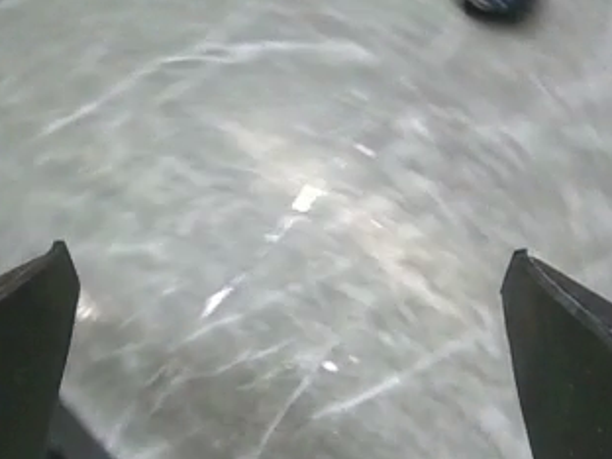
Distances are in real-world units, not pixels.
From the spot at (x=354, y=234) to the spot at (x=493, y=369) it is 118 mm.
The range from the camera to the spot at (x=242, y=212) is 518 mm.
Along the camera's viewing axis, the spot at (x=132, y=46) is 575 mm out.
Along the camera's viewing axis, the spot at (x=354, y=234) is 495 mm out.
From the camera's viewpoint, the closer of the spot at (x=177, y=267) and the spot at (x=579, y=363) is the spot at (x=579, y=363).
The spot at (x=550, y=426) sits 122 mm from the camera.
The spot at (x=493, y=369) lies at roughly 453 mm from the camera.
